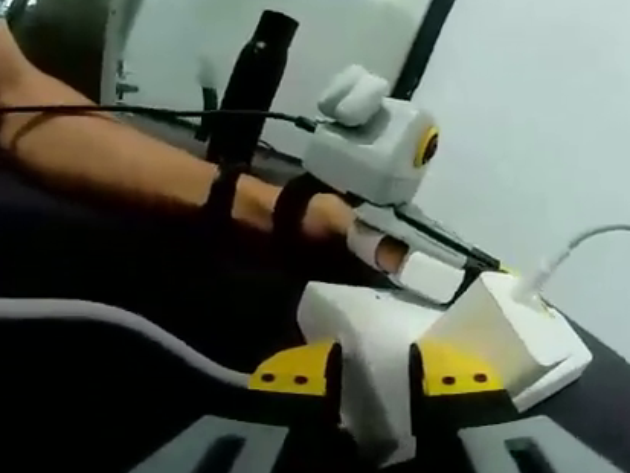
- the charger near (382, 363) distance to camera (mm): 116
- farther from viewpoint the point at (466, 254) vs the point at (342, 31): point at (342, 31)
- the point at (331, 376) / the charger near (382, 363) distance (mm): 24
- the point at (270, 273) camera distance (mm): 220
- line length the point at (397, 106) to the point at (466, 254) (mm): 108
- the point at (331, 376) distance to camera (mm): 102
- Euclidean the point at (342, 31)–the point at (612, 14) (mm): 642
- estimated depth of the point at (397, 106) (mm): 169
